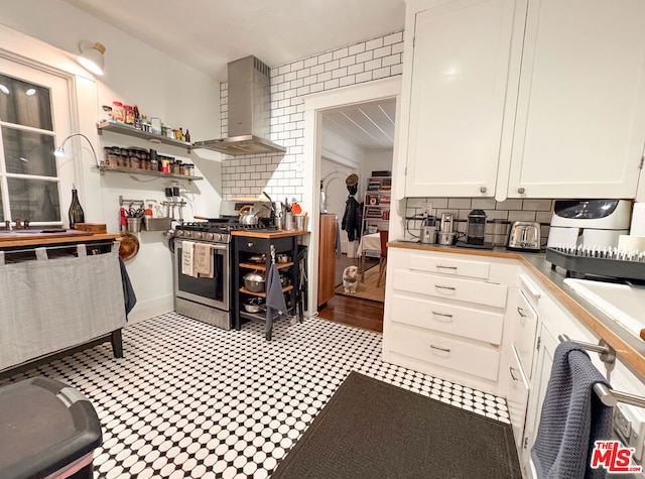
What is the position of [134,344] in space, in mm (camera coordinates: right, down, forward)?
(-1556, 868, 2180)

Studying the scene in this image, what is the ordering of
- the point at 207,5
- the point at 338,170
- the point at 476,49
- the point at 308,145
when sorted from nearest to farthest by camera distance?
the point at 476,49, the point at 207,5, the point at 308,145, the point at 338,170

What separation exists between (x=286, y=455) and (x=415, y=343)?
43.0 inches

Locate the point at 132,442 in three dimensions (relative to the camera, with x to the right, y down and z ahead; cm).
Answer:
(-92, 99, 128)

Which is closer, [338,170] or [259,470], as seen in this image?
[259,470]

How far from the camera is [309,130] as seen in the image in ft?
8.75

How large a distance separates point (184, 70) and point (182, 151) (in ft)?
2.88

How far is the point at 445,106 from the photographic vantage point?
178 centimetres

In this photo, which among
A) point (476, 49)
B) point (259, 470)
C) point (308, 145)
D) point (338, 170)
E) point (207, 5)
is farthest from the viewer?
point (338, 170)

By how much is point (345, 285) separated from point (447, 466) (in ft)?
8.33

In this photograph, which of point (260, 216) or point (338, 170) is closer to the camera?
point (260, 216)

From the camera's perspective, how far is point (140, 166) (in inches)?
96.5

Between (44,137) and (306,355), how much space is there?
2.69 metres

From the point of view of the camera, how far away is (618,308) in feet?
2.10

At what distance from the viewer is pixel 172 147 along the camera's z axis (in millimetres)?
2828

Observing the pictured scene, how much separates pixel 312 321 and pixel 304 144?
6.03ft

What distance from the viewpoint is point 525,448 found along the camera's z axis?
3.51ft

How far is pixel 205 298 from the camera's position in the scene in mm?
2564

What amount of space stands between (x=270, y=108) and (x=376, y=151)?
414 centimetres

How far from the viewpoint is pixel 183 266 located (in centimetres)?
255

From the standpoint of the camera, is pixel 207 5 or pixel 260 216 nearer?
pixel 207 5

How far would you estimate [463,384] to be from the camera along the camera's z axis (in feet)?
5.74

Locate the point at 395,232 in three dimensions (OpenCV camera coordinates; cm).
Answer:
(64, -6, 229)
